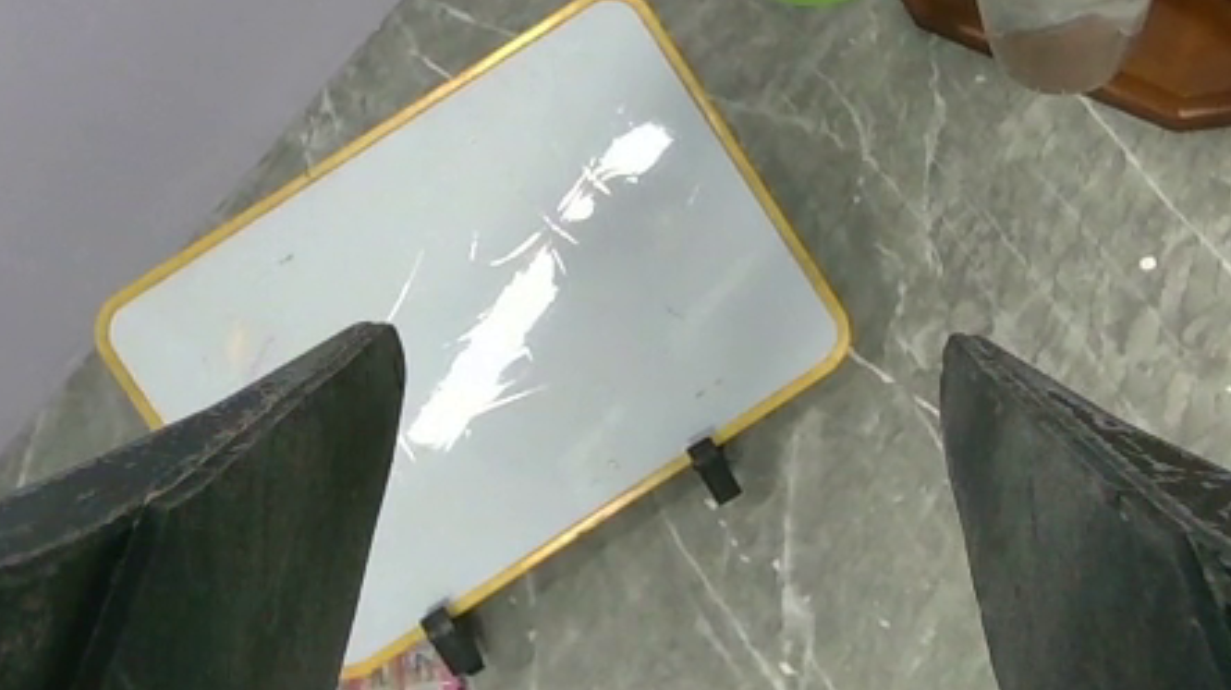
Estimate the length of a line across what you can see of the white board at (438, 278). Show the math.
Actual size ≈ 20.8 cm
Edges: (352, 145), (596, 519)
Size in pixels = √((596 - 352)² + (519 - 145)²) = 447 px
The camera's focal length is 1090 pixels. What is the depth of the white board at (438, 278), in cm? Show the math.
Depth = focal length · actual size / size in pixels = 1090 · 20.8 / 447 = 50.7 cm
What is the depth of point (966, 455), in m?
0.134
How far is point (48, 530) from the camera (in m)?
0.080
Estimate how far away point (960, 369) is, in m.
0.139
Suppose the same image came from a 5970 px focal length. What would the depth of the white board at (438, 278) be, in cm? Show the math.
Depth = focal length · actual size / size in pixels = 5970 · 20.8 / 447 = 277.8 cm
